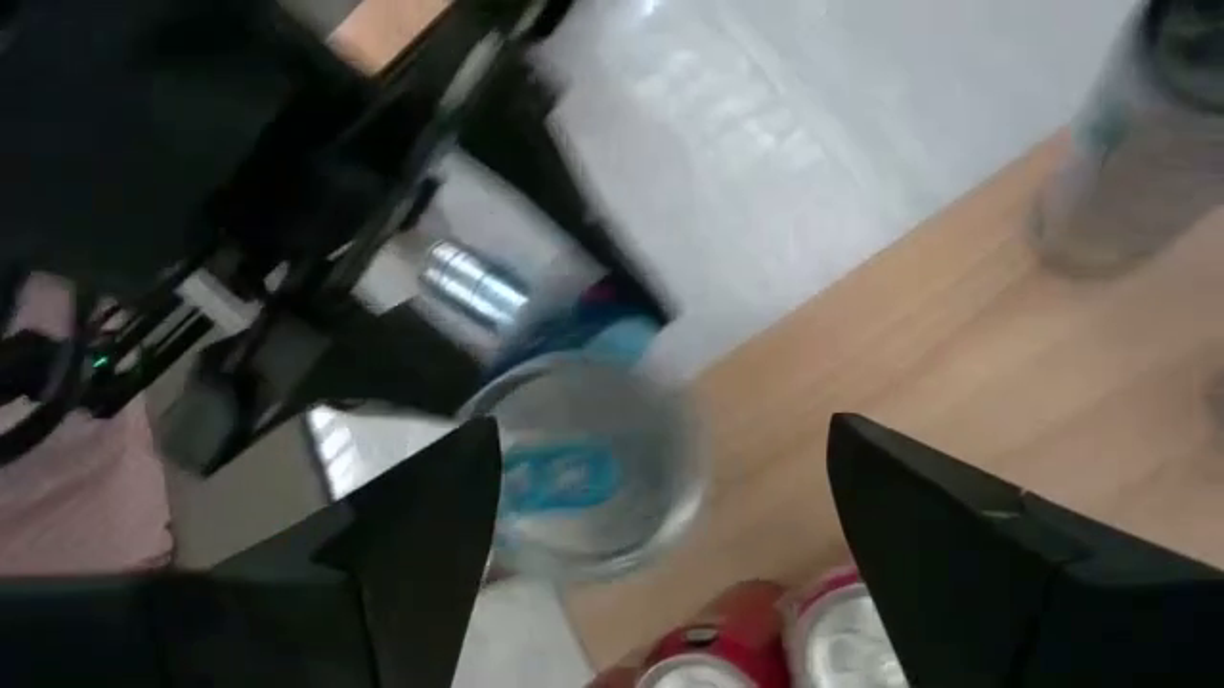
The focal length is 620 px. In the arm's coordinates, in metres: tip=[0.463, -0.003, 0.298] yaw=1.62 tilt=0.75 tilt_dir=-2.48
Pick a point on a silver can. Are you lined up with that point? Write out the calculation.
Silver can: at (1136, 188)
Going straight down, the gripper lands at: (698, 454)
Gap right in the picture ~ 0.110 m
Gap up in the picture ~ 0.092 m
Picture right, in the arm's axes = (cos(yaw), sin(yaw)) = (cos(1.62), sin(1.62)) = (-0.049, 0.999)
Picture up, in the arm's axes = (-sin(yaw), cos(yaw)) = (-0.999, -0.049)
Move = gap right * picture right + gap up * picture up = 0.110 * (-0.049, 0.999) + 0.092 * (-0.999, -0.049) = (-0.097, 0.105) m
New position = tip + move = (0.463, -0.003) + (-0.097, 0.105) = (0.366, 0.102) m
Distance to move = sqrt((-0.097)**2 + 0.105**2) = 0.143 m
Lined up (within 0.02 m)? 0.143 >= 0.02, so no
